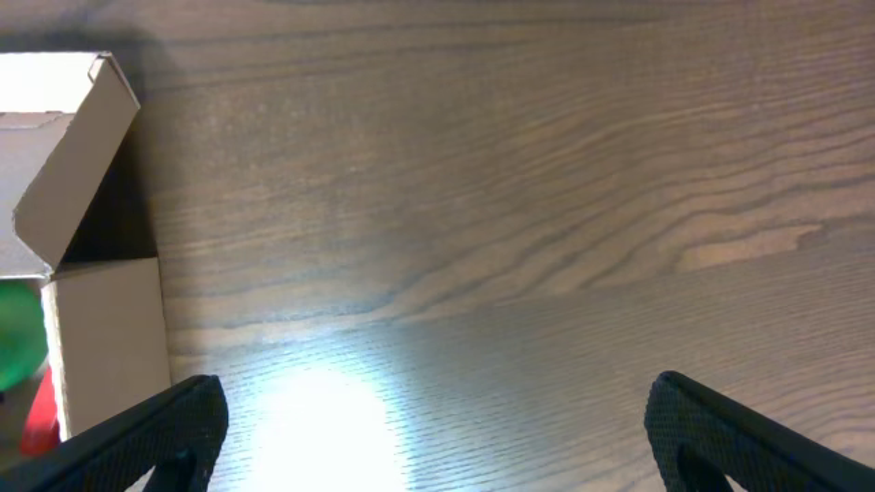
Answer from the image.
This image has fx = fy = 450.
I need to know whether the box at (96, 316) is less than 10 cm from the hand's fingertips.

Nope.

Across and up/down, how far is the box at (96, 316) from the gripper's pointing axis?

19.8 cm to the left, then 7.4 cm down.

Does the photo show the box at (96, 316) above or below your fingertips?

Above.

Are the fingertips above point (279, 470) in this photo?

Yep.

